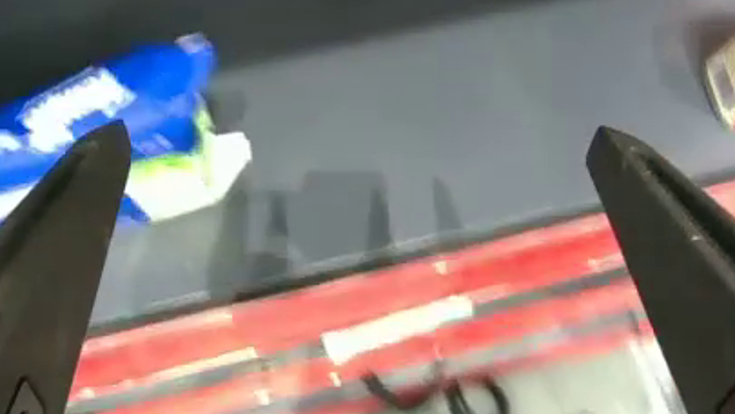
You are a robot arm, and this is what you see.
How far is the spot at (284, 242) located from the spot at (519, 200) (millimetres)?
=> 132
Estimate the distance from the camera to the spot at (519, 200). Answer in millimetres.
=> 339
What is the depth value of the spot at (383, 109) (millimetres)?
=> 350
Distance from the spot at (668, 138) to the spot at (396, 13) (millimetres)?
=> 178
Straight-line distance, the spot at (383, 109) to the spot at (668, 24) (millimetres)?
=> 195
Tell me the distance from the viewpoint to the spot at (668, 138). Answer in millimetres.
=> 360
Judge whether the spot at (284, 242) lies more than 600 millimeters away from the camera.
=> no
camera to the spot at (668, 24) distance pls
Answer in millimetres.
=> 387
